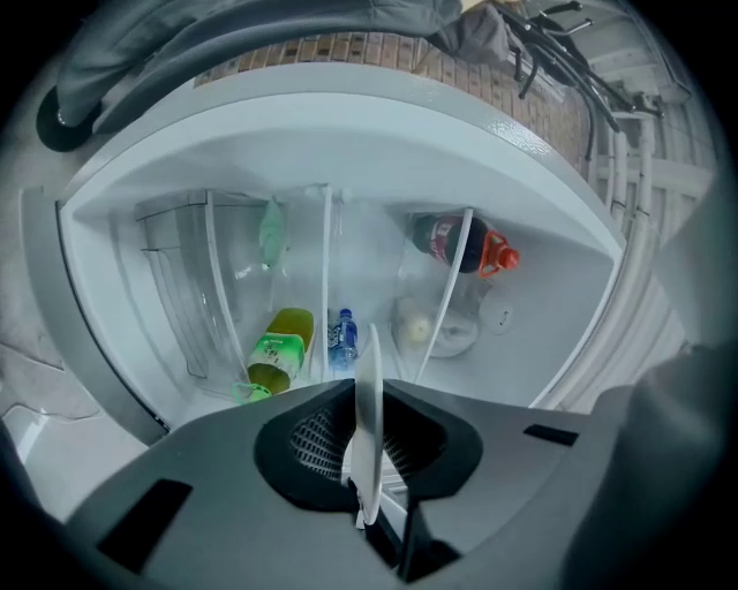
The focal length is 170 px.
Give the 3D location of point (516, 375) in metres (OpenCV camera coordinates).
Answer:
(0.339, 0.183, 0.309)

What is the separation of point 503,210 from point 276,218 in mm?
426

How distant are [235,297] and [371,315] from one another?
1.505ft

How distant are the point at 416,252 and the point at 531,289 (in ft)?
1.071

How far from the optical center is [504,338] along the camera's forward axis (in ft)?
1.167

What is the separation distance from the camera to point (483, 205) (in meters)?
0.182

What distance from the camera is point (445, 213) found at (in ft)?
0.953

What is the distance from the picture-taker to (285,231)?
1.499ft

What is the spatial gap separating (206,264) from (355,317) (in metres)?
0.463

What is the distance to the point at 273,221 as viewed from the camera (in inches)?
13.84

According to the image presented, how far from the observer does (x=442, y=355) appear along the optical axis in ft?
1.526

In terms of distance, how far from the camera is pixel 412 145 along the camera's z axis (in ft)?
0.235

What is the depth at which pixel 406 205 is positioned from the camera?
13.99 inches

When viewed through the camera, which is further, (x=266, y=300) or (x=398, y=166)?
(x=266, y=300)

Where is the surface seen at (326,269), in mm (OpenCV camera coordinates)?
(-58, -37, 239)

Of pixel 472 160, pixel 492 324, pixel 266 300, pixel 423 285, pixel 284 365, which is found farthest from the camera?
pixel 423 285

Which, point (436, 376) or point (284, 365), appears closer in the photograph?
point (284, 365)

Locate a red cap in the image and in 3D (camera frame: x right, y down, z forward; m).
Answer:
(507,258), at (0.195, -0.051, 0.203)
